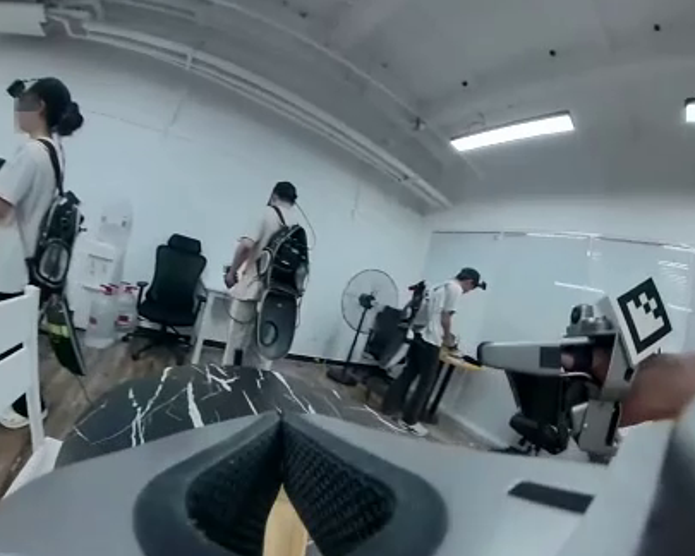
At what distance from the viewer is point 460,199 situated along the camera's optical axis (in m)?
3.768

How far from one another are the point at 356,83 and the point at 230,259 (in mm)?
2410

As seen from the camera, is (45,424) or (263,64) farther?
(263,64)

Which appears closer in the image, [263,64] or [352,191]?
[263,64]

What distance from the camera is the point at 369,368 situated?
3.783m

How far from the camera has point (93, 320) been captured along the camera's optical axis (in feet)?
4.598

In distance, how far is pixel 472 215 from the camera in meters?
3.577

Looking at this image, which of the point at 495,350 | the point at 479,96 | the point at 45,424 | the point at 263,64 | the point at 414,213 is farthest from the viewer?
the point at 414,213

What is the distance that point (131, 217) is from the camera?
1.848 metres

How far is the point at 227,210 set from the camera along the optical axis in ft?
8.010

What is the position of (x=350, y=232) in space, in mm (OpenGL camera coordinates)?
(54, 583, -3358)

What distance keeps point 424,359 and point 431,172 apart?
2.795m

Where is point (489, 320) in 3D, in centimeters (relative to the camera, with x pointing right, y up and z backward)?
(170.6, -47.4, -304.3)

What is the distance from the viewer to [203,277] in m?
2.337

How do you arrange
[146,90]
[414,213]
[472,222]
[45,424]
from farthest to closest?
[414,213] > [472,222] > [146,90] > [45,424]

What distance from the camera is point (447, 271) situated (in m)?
3.678

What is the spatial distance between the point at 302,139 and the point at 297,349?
2.569 meters

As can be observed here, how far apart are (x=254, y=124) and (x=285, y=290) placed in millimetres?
2108

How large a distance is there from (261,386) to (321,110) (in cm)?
261.0

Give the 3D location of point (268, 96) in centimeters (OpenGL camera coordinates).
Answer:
(-65.5, 175.6, -212.9)

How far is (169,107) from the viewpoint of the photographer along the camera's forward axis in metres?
1.955

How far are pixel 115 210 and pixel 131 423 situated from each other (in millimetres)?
2380

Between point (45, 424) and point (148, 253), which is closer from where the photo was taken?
point (45, 424)
